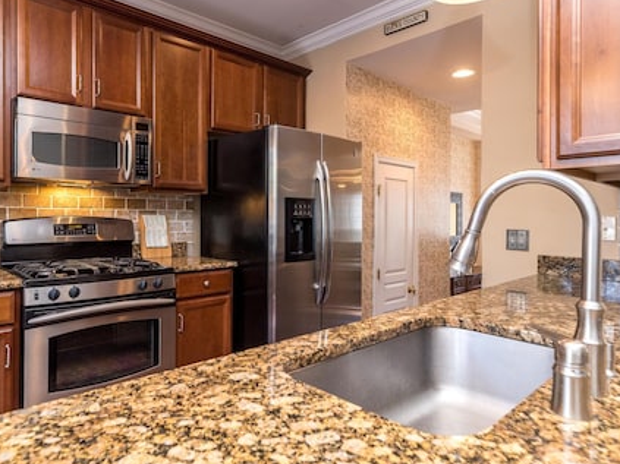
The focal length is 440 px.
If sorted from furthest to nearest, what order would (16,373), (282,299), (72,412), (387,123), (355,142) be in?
(387,123) → (355,142) → (282,299) → (16,373) → (72,412)

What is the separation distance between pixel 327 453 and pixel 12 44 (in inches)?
97.9

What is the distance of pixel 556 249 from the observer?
8.03ft

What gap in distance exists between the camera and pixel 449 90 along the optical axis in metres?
4.37

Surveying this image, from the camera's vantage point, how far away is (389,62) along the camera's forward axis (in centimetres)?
345

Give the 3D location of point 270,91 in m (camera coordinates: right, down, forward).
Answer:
(-0.32, -1.11, 3.36)

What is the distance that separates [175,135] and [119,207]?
2.07 feet

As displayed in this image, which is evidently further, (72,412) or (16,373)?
(16,373)

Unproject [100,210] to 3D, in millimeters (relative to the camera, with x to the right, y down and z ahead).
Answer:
(-1397, -147, 2748)

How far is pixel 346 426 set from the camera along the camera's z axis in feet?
2.18

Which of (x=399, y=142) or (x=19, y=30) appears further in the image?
(x=399, y=142)

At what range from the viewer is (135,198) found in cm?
294

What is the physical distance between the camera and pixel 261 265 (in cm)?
271

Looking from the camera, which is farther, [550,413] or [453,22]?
[453,22]

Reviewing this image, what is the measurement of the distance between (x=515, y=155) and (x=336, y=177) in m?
1.07

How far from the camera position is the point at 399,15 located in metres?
3.04

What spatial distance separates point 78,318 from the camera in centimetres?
200

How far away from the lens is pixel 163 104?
8.86ft

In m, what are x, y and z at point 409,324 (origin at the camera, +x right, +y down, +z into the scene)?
(0.28, 0.27, 1.33)

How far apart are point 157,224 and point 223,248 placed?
50cm

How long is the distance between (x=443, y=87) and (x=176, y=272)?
3149 millimetres

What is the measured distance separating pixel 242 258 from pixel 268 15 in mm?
1796

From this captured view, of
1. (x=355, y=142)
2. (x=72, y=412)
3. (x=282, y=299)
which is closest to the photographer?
(x=72, y=412)
